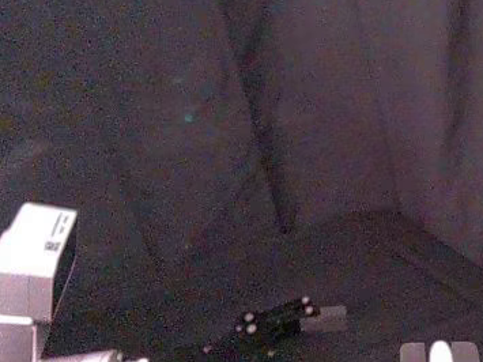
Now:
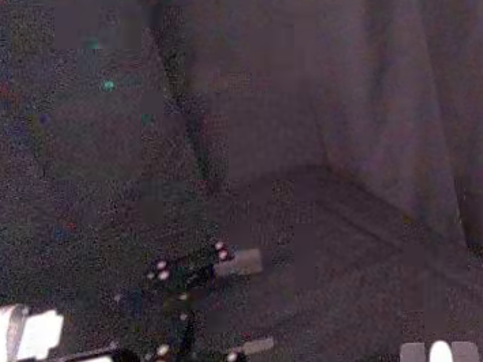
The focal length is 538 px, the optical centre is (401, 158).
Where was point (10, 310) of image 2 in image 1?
[106, 357]
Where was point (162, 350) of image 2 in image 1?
out of view
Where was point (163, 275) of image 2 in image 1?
[251, 328]
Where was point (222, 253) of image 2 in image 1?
[308, 308]
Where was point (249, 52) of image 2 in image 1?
[329, 95]
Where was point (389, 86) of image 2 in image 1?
[465, 133]
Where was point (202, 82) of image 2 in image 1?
[282, 123]
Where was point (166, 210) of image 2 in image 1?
[240, 246]
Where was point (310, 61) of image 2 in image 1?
[388, 106]
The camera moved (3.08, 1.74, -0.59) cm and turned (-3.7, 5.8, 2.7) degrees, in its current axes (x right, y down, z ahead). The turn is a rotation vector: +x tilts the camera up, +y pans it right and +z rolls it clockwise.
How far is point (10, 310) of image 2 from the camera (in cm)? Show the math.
Match in image 1: (106, 357)
Lens distortion: too large to triangulate
Estimated depth: about 33.3 cm
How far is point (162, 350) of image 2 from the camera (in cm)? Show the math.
Match in image 1: out of view, so can't triangulate
Estimated depth: about 33.4 cm
